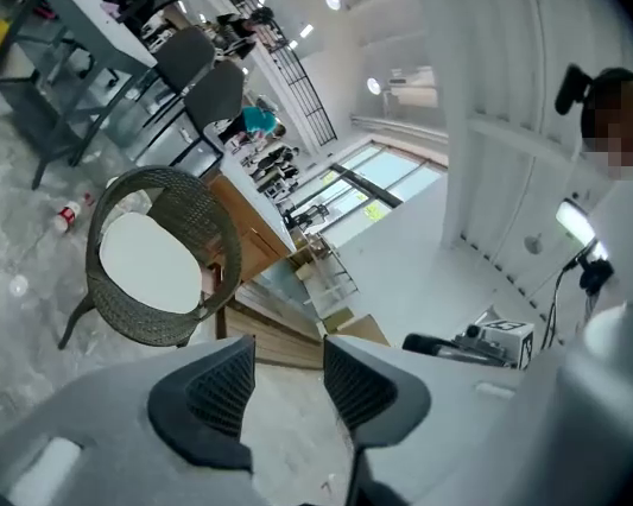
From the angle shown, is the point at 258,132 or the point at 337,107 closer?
the point at 258,132

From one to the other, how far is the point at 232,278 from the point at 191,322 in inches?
9.06

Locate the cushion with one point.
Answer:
(151,263)

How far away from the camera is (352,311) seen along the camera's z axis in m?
2.822

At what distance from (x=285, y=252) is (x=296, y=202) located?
4.708 m

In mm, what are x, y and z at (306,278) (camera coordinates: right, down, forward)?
(-169, 466, 3234)

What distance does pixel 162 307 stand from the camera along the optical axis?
42.9 cm

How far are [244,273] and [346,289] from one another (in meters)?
2.071

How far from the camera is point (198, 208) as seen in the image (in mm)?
602

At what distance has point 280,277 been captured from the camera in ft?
7.851

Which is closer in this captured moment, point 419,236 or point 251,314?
point 251,314

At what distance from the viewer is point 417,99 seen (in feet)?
10.987

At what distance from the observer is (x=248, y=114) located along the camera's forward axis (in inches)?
91.35

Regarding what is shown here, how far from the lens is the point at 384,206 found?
13.028 ft

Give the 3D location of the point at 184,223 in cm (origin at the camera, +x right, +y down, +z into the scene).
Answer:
(-51.6, -11.5, 59.2)

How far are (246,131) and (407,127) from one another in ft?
13.334

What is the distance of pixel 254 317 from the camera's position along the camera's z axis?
1408 mm

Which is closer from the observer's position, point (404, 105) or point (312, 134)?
point (404, 105)
